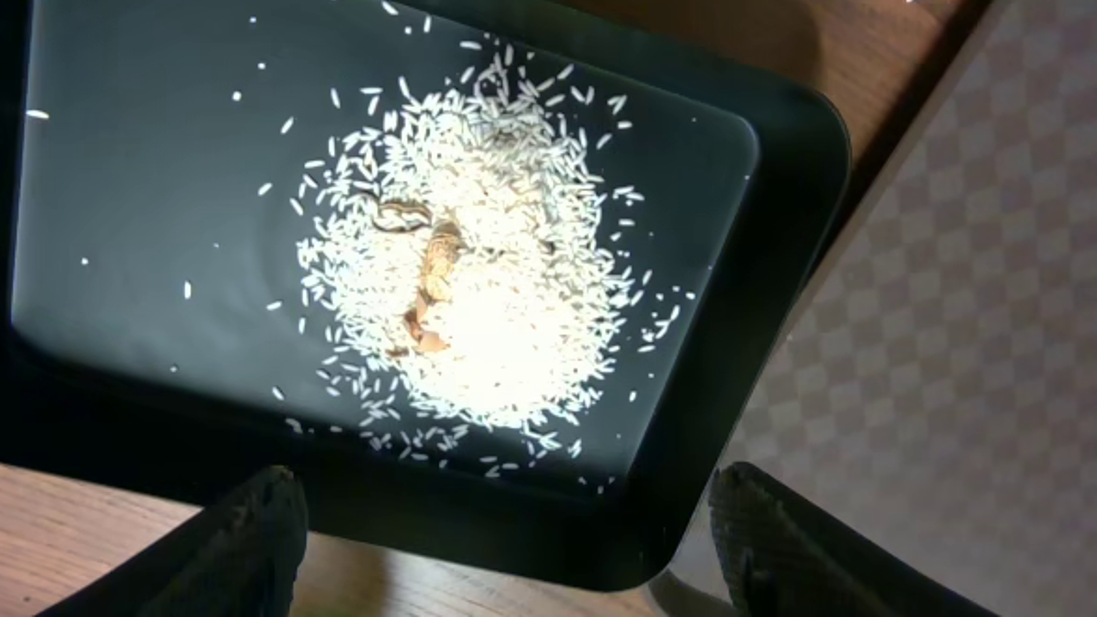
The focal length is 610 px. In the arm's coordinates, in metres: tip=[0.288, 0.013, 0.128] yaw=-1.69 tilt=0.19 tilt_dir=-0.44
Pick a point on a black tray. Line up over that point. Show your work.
Black tray: pixel (47, 391)
Going straight down, the gripper lands at: (479, 277)
Error right in the picture: about -0.164 m
Error up in the picture: about -0.047 m
Picture right, in the arm's axes = (cos(yaw), sin(yaw)) = (cos(-1.69), sin(-1.69)) = (-0.119, -0.993)
Picture up, in the arm's axes = (-sin(yaw), cos(yaw)) = (0.993, -0.119)
Move = error right * picture right + error up * picture up = -0.164 * (-0.119, -0.993) + (-0.047) * (0.993, -0.119) = (-0.027, 0.168) m
New position = tip + move = (0.288, 0.013) + (-0.027, 0.168) = (0.261, 0.181) m
Length of the move = sqrt((-0.027)^2 + 0.168^2) = 0.170 m
Lined up before the move (within 0.02 m)? 0.170 >= 0.02, so no
